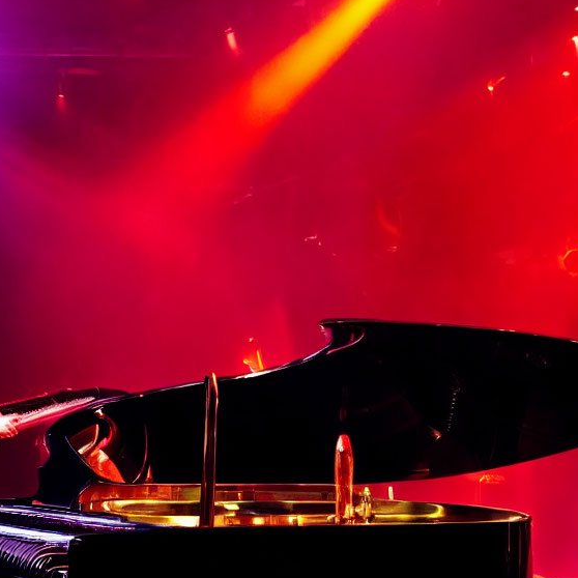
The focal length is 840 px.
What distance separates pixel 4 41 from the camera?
646 centimetres

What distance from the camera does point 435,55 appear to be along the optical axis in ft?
22.4

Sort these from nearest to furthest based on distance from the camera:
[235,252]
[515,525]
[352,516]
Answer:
[515,525] → [352,516] → [235,252]

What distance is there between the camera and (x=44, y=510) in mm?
2566

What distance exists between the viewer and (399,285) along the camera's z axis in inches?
313

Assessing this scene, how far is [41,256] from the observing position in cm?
697

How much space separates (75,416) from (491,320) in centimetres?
585

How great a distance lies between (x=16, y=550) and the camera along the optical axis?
1943 millimetres

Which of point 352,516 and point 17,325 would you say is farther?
point 17,325

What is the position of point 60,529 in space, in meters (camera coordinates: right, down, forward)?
(-0.55, 0.58, 2.00)

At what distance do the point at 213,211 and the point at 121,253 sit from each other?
883 millimetres

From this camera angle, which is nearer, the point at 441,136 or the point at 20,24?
the point at 20,24

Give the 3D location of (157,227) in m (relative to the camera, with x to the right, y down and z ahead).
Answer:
(-1.13, -0.53, 7.29)

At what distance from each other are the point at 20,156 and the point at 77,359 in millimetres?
1739

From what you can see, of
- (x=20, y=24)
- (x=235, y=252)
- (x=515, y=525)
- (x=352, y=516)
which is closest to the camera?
(x=515, y=525)

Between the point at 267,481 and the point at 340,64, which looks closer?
the point at 267,481

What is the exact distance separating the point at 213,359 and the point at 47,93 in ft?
8.49

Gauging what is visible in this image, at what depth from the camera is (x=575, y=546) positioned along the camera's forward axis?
747 cm

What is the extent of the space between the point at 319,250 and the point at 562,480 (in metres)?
3.13

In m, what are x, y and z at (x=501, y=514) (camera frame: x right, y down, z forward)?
(0.76, 0.80, 2.94)

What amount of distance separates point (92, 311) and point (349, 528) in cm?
542

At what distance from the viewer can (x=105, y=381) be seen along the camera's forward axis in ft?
23.0

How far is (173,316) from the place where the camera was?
726 cm
